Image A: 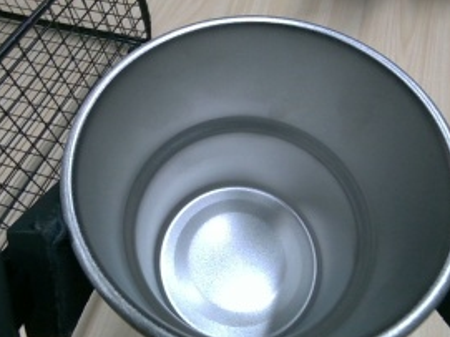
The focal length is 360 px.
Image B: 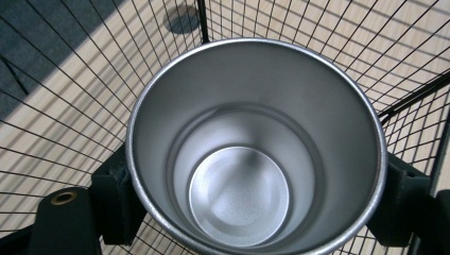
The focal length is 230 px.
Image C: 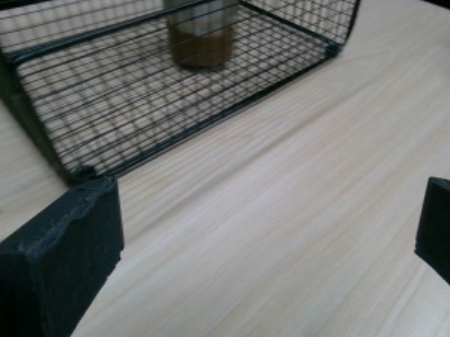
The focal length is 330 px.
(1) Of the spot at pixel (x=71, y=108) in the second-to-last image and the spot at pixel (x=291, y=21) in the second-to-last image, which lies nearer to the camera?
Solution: the spot at pixel (x=71, y=108) in the second-to-last image
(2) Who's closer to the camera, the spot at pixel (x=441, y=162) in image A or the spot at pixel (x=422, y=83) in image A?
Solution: the spot at pixel (x=441, y=162) in image A
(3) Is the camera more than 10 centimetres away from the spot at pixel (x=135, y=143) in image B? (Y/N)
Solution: N
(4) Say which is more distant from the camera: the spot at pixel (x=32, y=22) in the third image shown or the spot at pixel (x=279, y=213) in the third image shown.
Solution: the spot at pixel (x=32, y=22) in the third image shown
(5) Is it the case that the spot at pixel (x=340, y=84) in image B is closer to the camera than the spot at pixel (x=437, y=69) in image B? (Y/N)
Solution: Y
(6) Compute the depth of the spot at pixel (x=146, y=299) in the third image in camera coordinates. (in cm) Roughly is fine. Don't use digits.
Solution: eighteen centimetres
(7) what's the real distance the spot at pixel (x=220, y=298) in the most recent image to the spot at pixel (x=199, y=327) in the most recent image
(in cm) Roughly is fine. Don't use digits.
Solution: two centimetres
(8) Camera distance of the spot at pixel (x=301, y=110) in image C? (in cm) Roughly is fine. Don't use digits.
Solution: thirty centimetres
